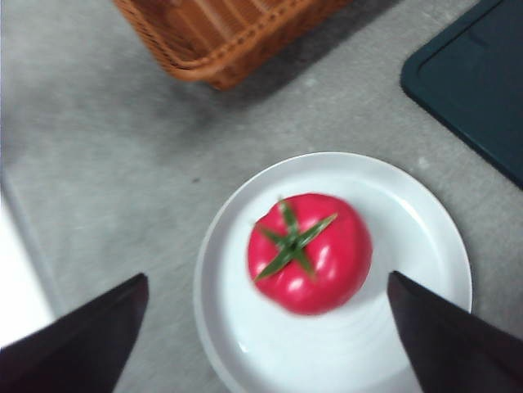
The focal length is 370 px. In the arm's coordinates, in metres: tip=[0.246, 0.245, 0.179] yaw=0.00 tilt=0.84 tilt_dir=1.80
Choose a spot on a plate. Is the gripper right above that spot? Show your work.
Plate: pixel (434, 230)
Spot straight below the gripper: (321, 329)
Gap right in the image ≈ 0.082 m
Gap up in the image ≈ 0.064 m
Image right, in the arm's axes = (cos(yaw), sin(yaw)) = (cos(0.00), sin(0.00)) = (1.000, 0.000)
Image up, in the arm's axes = (-sin(yaw), cos(yaw)) = (0.000, 1.000)
Move = gap right × image right + gap up × image up = 0.082 × (1.000, 0.000) + 0.064 × (0.000, 1.000) = (0.082, 0.064) m
Target = tip + move = (0.246, 0.245) + (0.082, 0.064) = (0.328, 0.309) m
Length of the move = √(0.082² + 0.064²) = 0.104 m
Lined up (within 0.02 m)? 0.104 ≥ 0.02, so no
